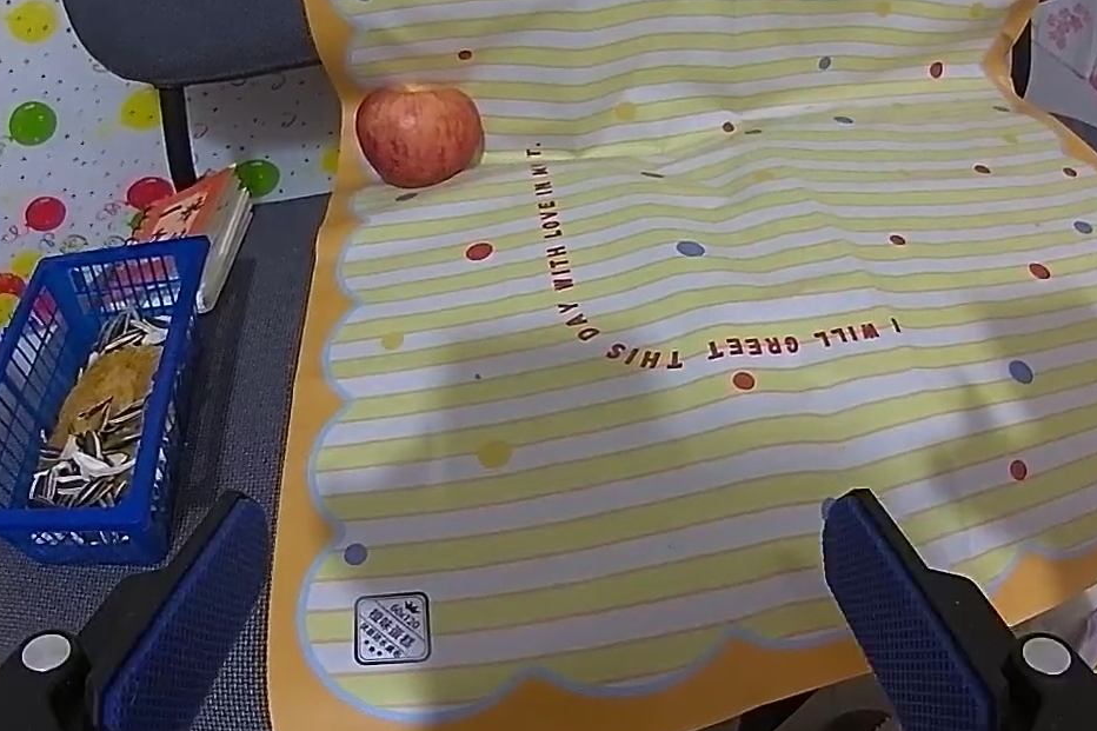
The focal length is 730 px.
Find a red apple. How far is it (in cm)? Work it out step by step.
Position in the image: (419, 133)
Edge pixels: (357, 139), (485, 136)
Apparent span = sqrt((485 - 357)^2 + (139 - 136)^2) = 128 px
Physical span ≈ 8.4 cm
Depth = focal length * physical span / apparent span = 730 * 8.4 / 128 = 47.9 cm
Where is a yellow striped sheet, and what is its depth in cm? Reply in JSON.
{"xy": [713, 231], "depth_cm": 39.9}
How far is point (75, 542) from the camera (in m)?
0.24
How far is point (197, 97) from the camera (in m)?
0.58
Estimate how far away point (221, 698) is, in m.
0.23
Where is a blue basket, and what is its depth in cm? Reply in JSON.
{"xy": [84, 407], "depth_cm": 30.3}
